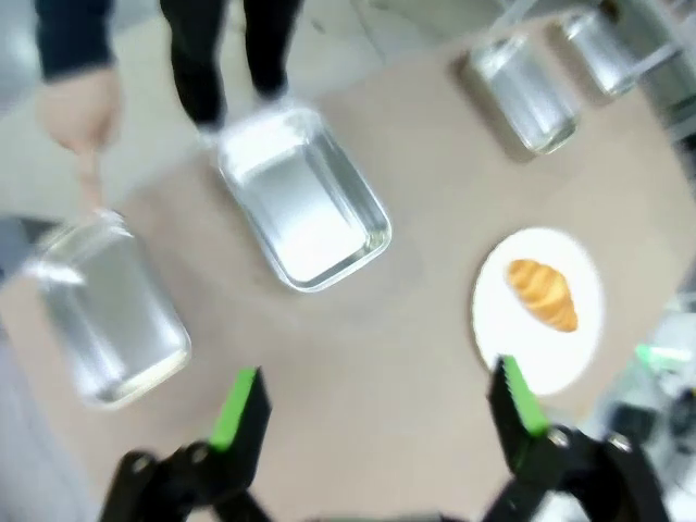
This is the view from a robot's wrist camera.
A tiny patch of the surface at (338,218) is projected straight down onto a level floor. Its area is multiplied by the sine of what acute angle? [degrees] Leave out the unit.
87

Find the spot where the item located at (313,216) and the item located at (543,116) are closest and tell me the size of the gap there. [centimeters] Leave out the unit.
22.3

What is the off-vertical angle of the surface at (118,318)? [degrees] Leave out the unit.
88

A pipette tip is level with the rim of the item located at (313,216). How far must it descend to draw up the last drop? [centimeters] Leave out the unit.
4.8

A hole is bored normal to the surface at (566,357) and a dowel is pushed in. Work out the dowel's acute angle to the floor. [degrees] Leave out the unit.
85

